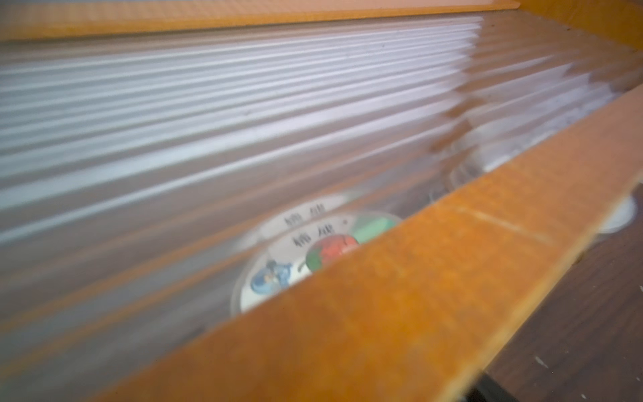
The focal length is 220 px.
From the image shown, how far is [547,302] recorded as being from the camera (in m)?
0.21

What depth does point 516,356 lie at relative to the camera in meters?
0.18

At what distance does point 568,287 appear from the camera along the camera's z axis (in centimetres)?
21.9

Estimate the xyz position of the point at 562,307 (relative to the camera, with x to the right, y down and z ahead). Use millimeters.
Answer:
(221, 76, 207)

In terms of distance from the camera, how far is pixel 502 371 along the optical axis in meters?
0.17

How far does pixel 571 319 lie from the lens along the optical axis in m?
0.20

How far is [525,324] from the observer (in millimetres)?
195

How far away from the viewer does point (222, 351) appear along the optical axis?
66 millimetres

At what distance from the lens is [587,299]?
0.21 meters

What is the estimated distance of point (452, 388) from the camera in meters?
0.06
